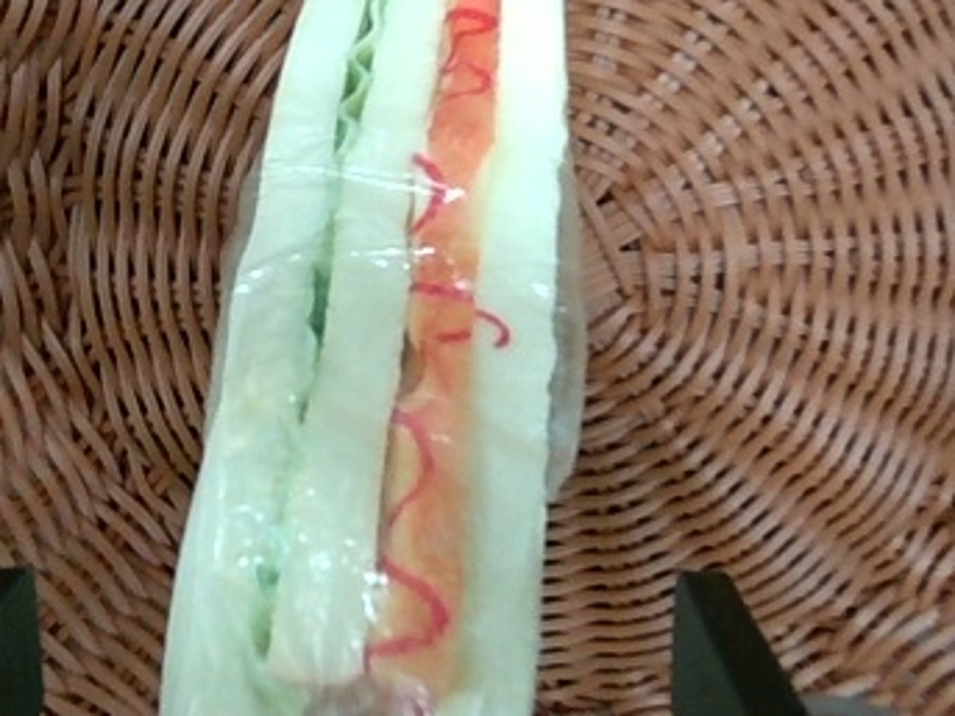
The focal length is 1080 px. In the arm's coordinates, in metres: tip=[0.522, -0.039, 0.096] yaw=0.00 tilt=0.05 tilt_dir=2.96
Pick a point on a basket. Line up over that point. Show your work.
Basket: at (936, 118)
Spot straight below the gripper: (364, 589)
Error right in the picture ≈ 0.113 m
Error up in the picture ≈ 0.066 m
Picture right, in the arm's axes = (cos(yaw), sin(yaw)) = (cos(0.00), sin(0.00)) = (1.000, 0.000)
Picture up, in the arm's axes = (-sin(yaw), cos(yaw)) = (0.000, 1.000)
Move = error right * picture right + error up * picture up = 0.113 * (1.000, 0.000) + 0.066 * (0.000, 1.000) = (0.113, 0.066) m
Target = tip + move = (0.522, -0.039) + (0.113, 0.066) = (0.635, 0.027) m
Length of the move = sqrt(0.113^2 + 0.066^2) = 0.131 m
Lined up already (within 0.02 m)? 0.131 >= 0.02, so no
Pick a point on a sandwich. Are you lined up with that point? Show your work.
Sandwich: at (382, 422)
Spot straight below the gripper: (364, 589)
Error right in the picture ≈ 0.004 m
Error up in the picture ≈ 0.028 m
Picture right, in the arm's axes = (cos(yaw), sin(yaw)) = (cos(0.00), sin(0.00)) = (1.000, 0.000)
Picture up, in the arm's axes = (-sin(yaw), cos(yaw)) = (0.000, 1.000)
Move = error right * picture right + error up * picture up = 0.004 * (1.000, 0.000) + 0.028 * (0.000, 1.000) = (0.004, 0.028) m
Target = tip + move = (0.522, -0.039) + (0.004, 0.028) = (0.526, -0.011) m
Length of the move = sqrt(0.004^2 + 0.028^2) = 0.028 m
Lined up (within 0.02 m)? 0.028 >= 0.02, so no
